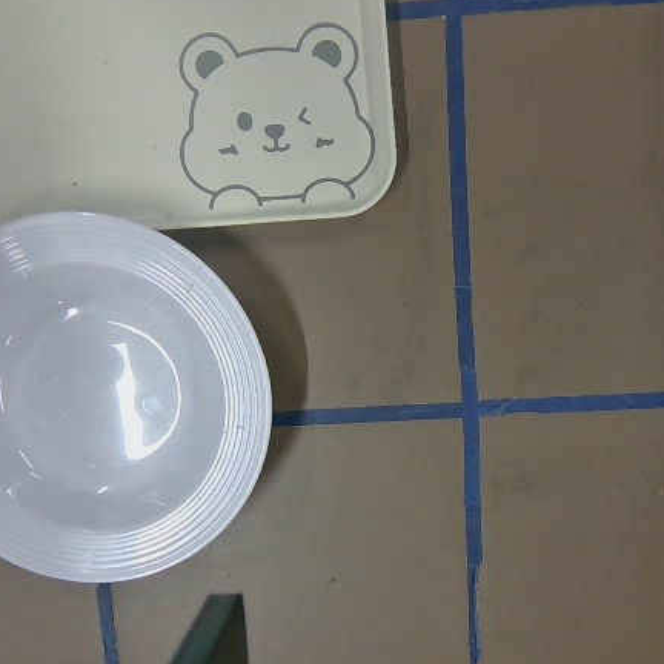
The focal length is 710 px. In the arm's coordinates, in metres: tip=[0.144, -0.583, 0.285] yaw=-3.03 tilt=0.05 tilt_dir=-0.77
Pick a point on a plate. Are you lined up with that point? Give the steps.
Plate: at (79, 395)
Going straight down, the gripper lands at: (440, 404)
Error right in the picture ≈ -0.225 m
Error up in the picture ≈ 0.009 m
Picture right, in the arm's axes = (cos(yaw), sin(yaw)) = (cos(-3.03), sin(-3.03)) = (-0.994, -0.111)
Picture up, in the arm's axes = (-sin(yaw), cos(yaw)) = (0.111, -0.994)
Move = error right * picture right + error up * picture up = -0.225 * (-0.994, -0.111) + 0.009 * (0.111, -0.994) = (0.225, 0.016) m
Goal = tip + move = (0.144, -0.583) + (0.225, 0.016) = (0.369, -0.567) m
Distance to move = sqrt(0.225^2 + 0.016^2) = 0.226 m
Lined up (within 0.02 m)? 0.226 >= 0.02, so no
